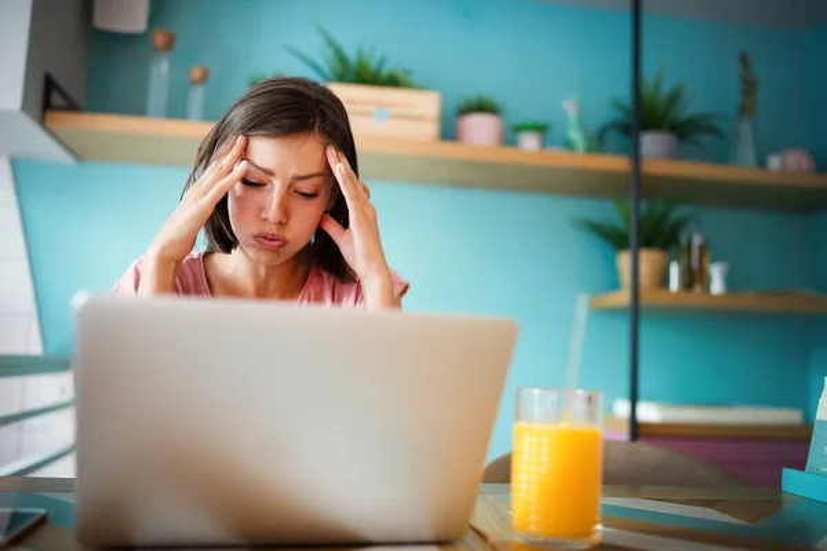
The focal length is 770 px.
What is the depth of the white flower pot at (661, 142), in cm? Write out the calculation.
Opposite edges: (640, 144), (677, 144)
Actual span ≈ 11.3 cm
Span in pixels = 677 − 640 = 37 px
Distance from the camera = focal length × actual span ÷ span in pixels = 770 × 11.3 ÷ 37 = 235.2 cm
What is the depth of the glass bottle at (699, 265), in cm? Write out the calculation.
Opposite edges: (699, 230), (699, 291)
Actual span ≈ 18.9 cm
Span in pixels = 291 − 230 = 61 px
Distance from the camera = focal length × actual span ÷ span in pixels = 770 × 18.9 ÷ 61 = 238.6 cm
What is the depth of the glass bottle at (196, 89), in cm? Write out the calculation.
Opposite edges: (199, 65), (196, 120)
Actual span ≈ 15.4 cm
Span in pixels = √((199 − 196)² + (120 − 65)²) = 55 px
Distance from the camera = focal length × actual span ÷ span in pixels = 770 × 15.4 ÷ 55 = 215.6 cm
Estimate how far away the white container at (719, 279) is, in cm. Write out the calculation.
Opposite edges: (718, 261), (718, 294)
Actual span ≈ 10.3 cm
Span in pixels = 294 − 261 = 33 px
Distance from the camera = focal length × actual span ÷ span in pixels = 770 × 10.3 ÷ 33 = 240.3 cm
